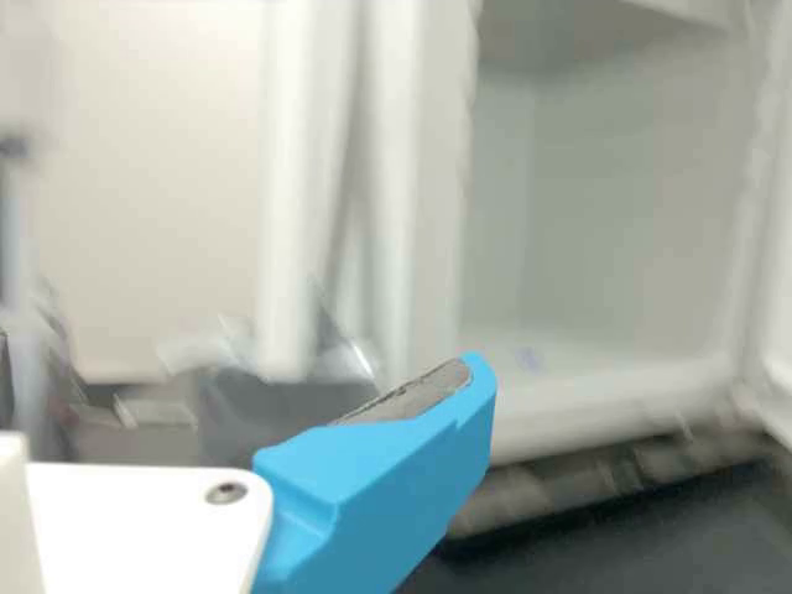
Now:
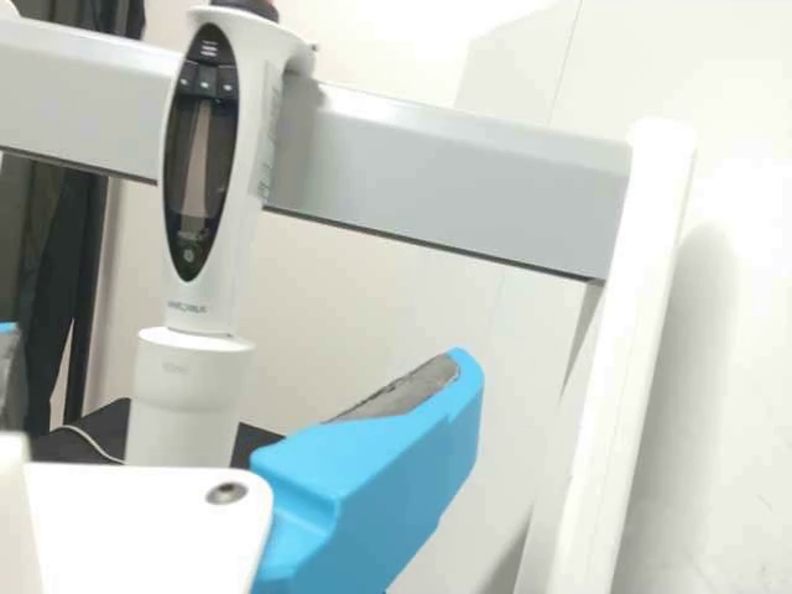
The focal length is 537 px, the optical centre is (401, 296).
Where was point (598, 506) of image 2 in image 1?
[297, 98]
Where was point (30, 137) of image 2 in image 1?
out of view
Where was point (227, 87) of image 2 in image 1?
out of view
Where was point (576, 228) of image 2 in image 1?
out of view
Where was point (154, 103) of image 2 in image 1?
out of view
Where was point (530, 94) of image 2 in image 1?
out of view
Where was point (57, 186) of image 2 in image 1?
out of view
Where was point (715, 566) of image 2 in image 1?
[393, 141]
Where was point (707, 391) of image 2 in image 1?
[378, 48]
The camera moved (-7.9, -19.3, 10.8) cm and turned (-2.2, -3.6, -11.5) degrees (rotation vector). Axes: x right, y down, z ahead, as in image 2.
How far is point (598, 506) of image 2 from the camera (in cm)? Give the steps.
In image 1: (297, 98)
Lens distortion: small
Without the rotation = (297, 98) rotated by (2.2, 3.6, 11.5) degrees = (374, 62)
Parallax in y = 62 - 506 = -444 px
Pixels from centre = 62 - 296 = -234 px
Depth = (focal length * move down - pixels from centre * move ahead) / parallax = (537 * (-19.3) - (-234) * 10.8) / (-444) = (-10364.1 - (-2527.2)) / (-444) = -7836.9 / (-444) = 17.7 cm
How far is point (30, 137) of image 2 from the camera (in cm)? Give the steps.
In image 1: out of view, so can't triangulate
Depth by eye: about 20.7 cm
